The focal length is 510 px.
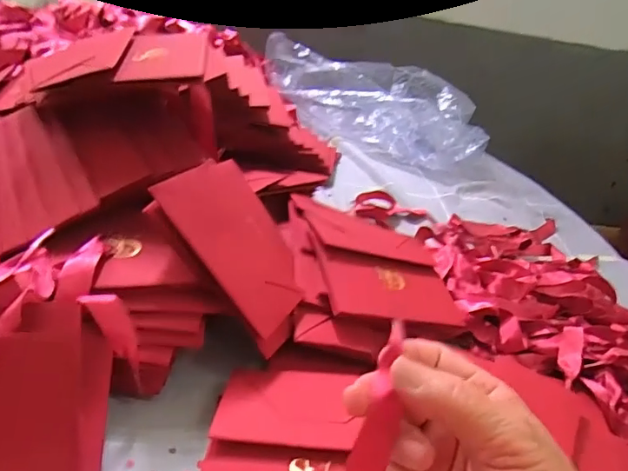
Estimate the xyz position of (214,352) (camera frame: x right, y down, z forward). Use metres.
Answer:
(-0.082, 0.097, 0.429)

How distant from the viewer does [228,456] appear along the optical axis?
341 mm

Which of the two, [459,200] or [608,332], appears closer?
[608,332]

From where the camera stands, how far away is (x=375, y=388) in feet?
0.722

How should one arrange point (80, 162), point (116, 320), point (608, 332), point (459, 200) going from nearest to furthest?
point (116, 320) < point (80, 162) < point (608, 332) < point (459, 200)

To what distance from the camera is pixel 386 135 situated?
90.7 centimetres

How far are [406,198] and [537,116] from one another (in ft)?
2.562

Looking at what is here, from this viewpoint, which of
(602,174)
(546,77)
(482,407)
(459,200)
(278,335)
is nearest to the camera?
(482,407)

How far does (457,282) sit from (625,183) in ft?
4.741

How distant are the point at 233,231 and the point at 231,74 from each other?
296 mm

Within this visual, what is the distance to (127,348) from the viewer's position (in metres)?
0.367

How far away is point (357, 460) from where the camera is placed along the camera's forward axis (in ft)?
0.705

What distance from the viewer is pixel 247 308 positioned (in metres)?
0.391

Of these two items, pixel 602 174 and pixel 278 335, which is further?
pixel 602 174

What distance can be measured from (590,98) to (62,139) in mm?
1657

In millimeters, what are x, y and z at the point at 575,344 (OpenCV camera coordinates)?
(247, 103, 468)

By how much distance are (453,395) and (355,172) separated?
0.639 metres

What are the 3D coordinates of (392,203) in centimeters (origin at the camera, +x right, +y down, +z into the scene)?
(11.1, -4.5, 71.6)

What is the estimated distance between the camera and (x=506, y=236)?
0.705 metres

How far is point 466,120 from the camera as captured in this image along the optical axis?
918 millimetres

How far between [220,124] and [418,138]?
1.294 feet

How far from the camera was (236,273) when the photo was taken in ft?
1.339

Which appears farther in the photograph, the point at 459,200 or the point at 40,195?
the point at 459,200
